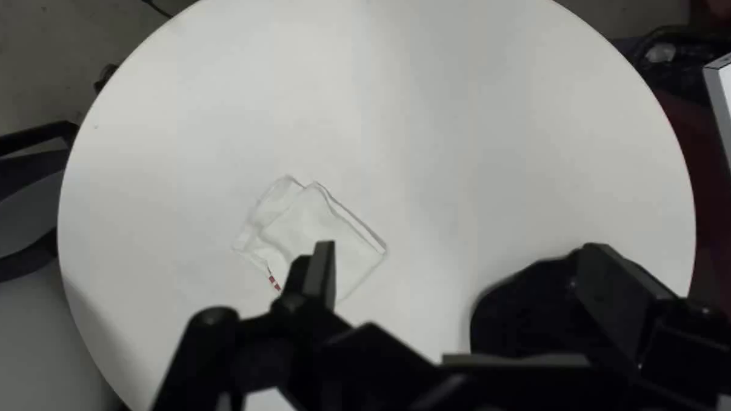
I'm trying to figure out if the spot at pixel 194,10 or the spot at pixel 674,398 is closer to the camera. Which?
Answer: spot at pixel 674,398
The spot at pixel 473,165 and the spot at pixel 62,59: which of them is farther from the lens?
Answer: spot at pixel 62,59
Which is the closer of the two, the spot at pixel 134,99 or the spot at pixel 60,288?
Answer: spot at pixel 134,99
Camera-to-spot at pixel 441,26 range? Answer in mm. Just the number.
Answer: 512
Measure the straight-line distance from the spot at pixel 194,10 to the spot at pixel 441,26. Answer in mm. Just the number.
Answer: 286
